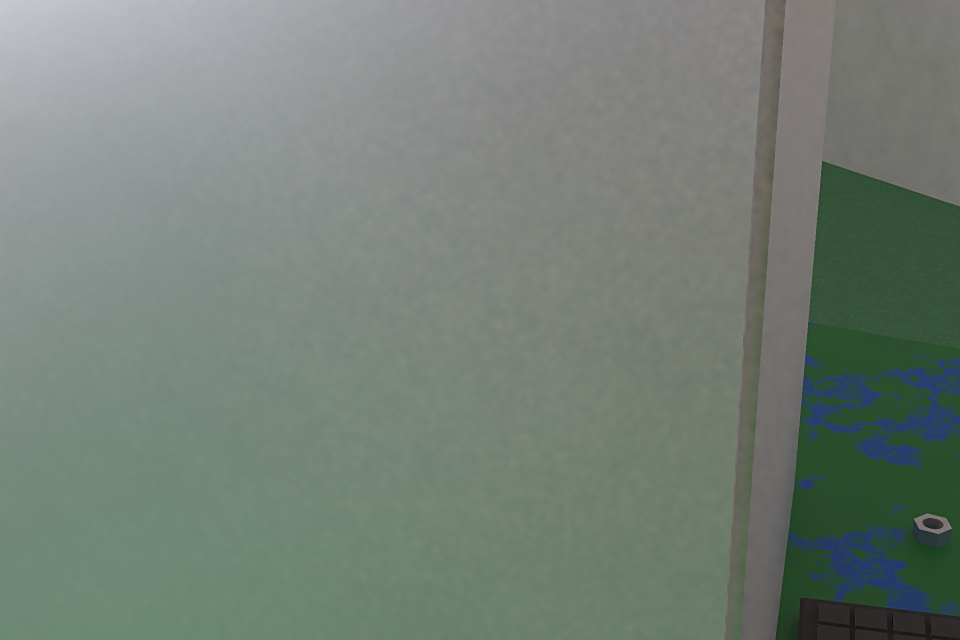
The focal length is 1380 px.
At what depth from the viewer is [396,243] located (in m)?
0.302

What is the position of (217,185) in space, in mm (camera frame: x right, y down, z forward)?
(-58, -30, 308)

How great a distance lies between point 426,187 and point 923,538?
1.998ft

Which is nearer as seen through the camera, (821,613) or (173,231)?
(173,231)

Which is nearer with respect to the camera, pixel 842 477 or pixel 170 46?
pixel 170 46

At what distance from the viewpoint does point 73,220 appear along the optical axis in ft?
1.055

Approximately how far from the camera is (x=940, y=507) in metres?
0.855

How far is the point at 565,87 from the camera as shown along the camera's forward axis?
0.911ft

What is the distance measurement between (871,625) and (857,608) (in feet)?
0.050

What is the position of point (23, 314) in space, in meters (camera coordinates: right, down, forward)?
(-0.111, -0.001, 0.337)

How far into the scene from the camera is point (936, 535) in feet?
2.661

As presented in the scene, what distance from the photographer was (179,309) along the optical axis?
1.063 feet

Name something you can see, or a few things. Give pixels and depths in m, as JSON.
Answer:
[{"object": "nut", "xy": [932, 530], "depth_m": 0.813}]

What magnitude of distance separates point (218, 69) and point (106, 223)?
49 millimetres

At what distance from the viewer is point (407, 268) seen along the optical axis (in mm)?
304

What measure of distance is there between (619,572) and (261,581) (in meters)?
0.093

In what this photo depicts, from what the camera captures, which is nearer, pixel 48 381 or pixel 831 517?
pixel 48 381

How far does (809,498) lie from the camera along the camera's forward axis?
0.867 meters
